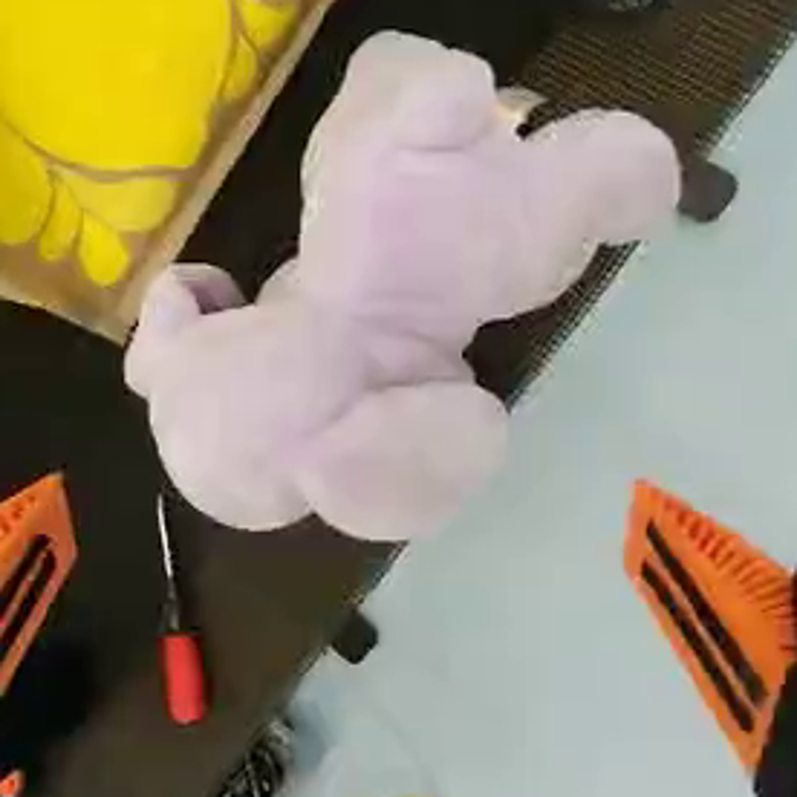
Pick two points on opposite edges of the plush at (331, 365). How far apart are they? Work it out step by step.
Real span ~ 25.7 cm
Opposite edges: (224, 521), (519, 93)
Apparent span = sqrt((519 - 224)**2 + (521 - 93)**2) = 520 px
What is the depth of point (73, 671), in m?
0.589
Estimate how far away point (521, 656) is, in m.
1.070
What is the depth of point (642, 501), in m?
0.174
